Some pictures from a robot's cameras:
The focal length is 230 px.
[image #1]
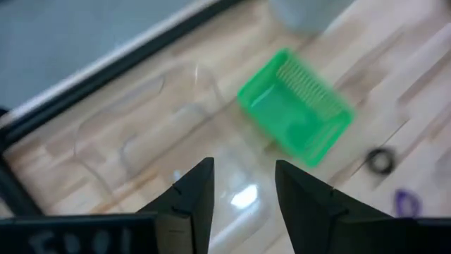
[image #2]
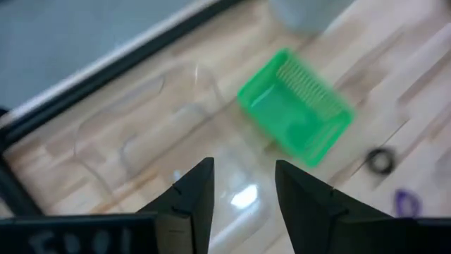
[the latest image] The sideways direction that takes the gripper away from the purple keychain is left.
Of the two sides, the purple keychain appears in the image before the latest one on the right.
